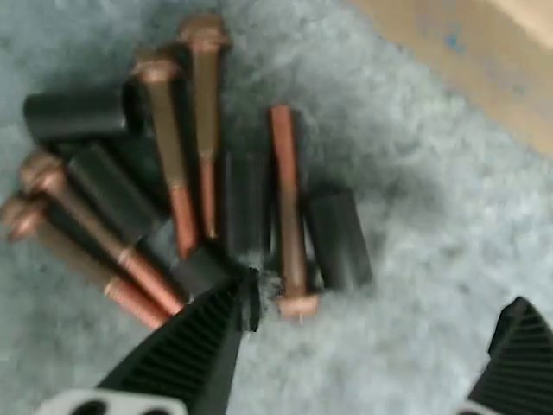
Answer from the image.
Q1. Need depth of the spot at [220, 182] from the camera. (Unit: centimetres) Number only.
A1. 13.9

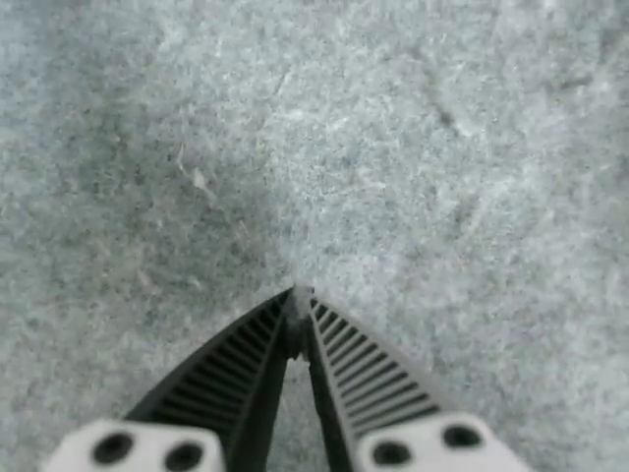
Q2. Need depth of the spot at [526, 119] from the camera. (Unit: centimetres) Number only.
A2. 16.0

